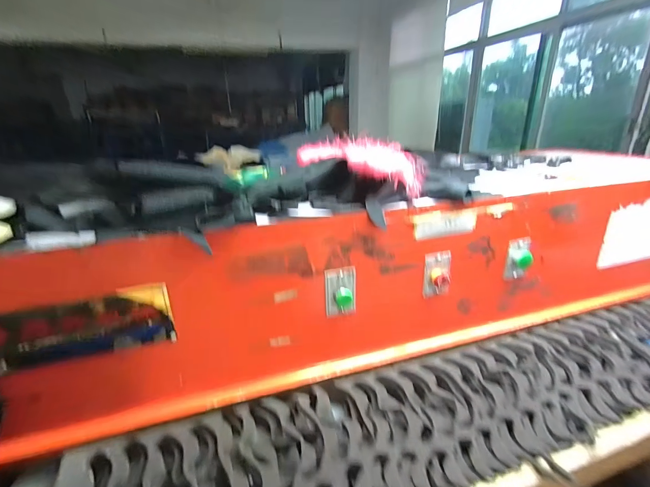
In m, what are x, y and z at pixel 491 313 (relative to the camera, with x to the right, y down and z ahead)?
(0.398, 0.167, 0.784)

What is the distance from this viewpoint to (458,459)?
0.547 m

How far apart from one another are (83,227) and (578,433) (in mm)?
921

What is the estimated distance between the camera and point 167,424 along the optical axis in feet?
1.948

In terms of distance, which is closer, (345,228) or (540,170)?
(345,228)

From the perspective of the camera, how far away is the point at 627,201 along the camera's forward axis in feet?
2.552

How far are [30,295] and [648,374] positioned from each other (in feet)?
3.740

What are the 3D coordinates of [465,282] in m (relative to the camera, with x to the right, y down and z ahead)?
(0.312, 0.086, 0.728)

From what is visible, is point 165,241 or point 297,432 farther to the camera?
point 297,432

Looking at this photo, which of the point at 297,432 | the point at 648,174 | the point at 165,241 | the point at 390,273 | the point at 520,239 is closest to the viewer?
the point at 165,241

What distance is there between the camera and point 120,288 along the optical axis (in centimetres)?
50.6

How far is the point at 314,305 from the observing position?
2.060 ft

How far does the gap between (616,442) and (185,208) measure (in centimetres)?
91.1

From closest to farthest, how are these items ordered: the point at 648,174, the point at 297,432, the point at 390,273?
the point at 297,432
the point at 390,273
the point at 648,174

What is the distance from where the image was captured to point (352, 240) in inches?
23.61

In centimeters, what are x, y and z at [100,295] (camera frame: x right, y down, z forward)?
(-34.0, 7.9, 49.7)

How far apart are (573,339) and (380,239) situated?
0.585 metres

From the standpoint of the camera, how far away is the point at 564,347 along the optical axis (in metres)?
0.782

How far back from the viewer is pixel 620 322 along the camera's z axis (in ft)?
2.766

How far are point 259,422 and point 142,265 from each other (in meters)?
0.351

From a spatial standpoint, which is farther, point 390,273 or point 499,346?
point 499,346

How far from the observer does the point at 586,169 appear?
88.3 centimetres

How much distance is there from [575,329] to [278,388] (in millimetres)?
744
